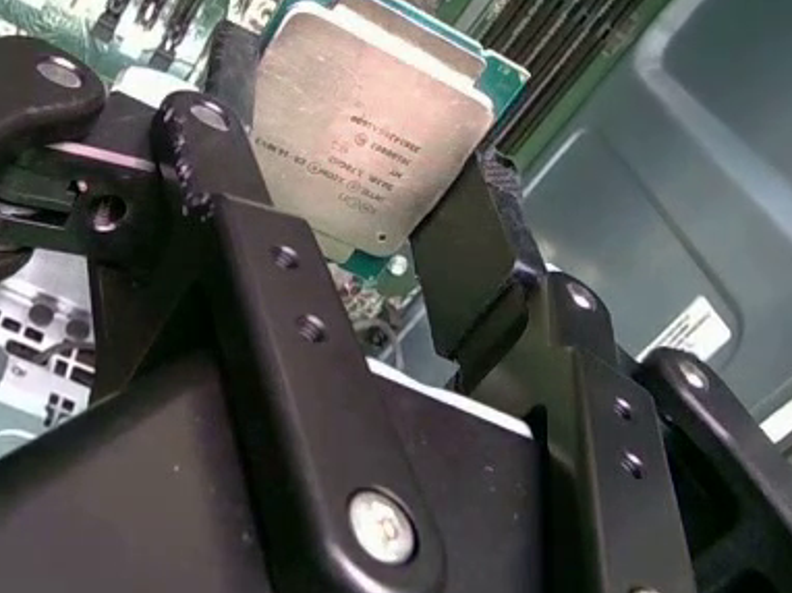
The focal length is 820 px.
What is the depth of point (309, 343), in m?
0.076
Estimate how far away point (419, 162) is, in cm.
14.9
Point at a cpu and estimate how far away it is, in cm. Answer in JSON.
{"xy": [372, 119], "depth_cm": 14.4}
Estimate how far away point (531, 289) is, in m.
0.126
